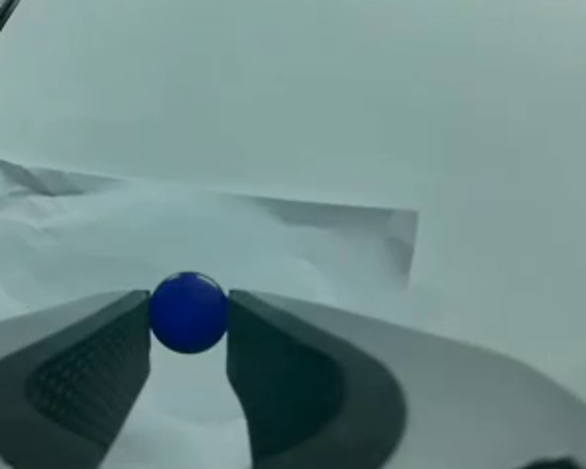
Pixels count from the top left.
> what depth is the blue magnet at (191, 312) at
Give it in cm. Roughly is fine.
I'd say 11cm.
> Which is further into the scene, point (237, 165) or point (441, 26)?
Point (441, 26) is farther.
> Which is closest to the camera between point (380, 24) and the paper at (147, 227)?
Should be the paper at (147, 227).
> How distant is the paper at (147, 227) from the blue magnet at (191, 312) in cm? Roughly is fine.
roughly 7cm
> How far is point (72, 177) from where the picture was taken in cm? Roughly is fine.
Close to 15cm.
